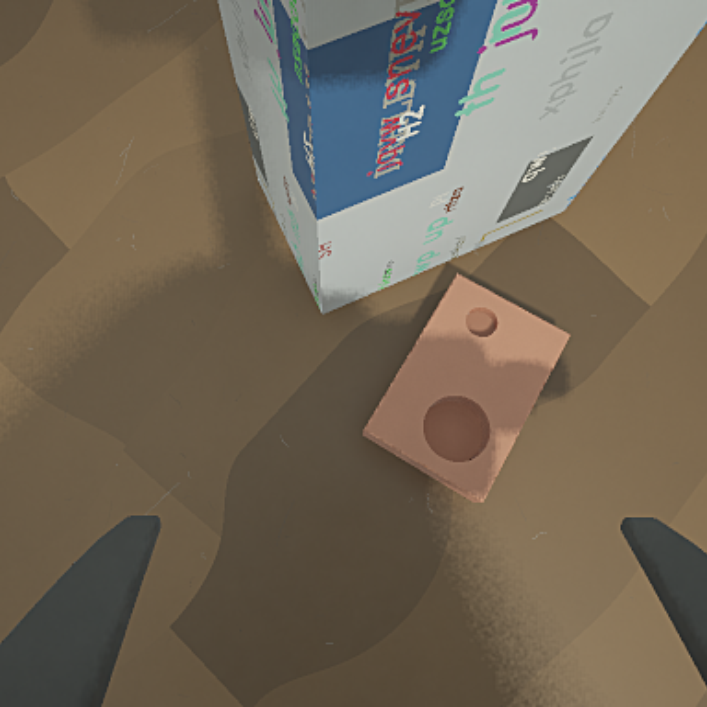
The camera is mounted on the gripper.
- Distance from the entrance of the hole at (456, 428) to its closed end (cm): 1.1 centimetres
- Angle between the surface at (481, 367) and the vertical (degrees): 90 degrees
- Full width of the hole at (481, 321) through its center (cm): 1.1 centimetres
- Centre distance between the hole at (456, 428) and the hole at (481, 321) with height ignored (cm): 4.0 centimetres
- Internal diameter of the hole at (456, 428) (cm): 2.3 centimetres
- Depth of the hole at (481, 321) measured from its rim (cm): 0.5 centimetres
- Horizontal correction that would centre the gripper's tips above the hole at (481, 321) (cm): 8.0 centimetres
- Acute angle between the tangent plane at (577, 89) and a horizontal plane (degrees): 90 degrees
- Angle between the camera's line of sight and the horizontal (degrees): 74 degrees
